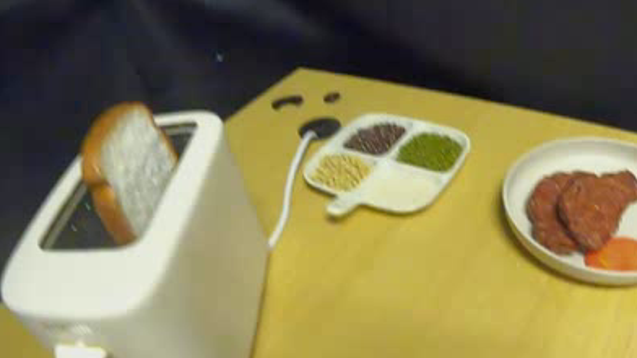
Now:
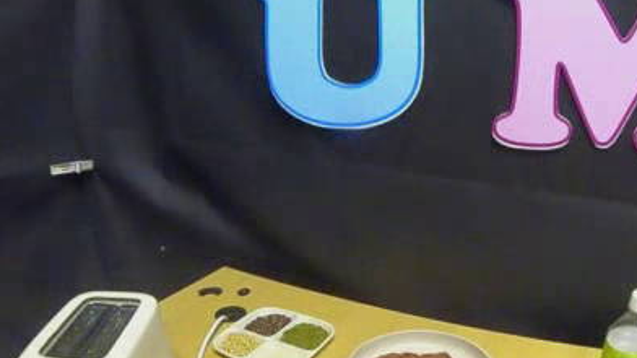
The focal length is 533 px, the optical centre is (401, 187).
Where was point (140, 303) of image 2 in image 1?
[195, 132]
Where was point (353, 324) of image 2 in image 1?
[494, 132]
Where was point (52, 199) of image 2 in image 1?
[74, 24]
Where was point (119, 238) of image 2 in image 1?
[164, 54]
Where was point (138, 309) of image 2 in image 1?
[190, 148]
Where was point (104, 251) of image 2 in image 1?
[147, 73]
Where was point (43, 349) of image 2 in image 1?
[46, 234]
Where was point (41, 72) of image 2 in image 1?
out of view
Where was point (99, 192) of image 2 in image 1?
[134, 4]
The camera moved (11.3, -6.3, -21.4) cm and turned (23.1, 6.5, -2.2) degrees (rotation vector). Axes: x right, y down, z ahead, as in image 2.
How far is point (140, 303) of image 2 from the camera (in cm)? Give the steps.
Match in image 1: (195, 132)
Lens distortion: too large to triangulate
Depth: about 57.2 cm
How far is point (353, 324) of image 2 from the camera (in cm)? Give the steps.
Match in image 1: (494, 132)
Lens distortion: too large to triangulate
Depth: about 82.7 cm
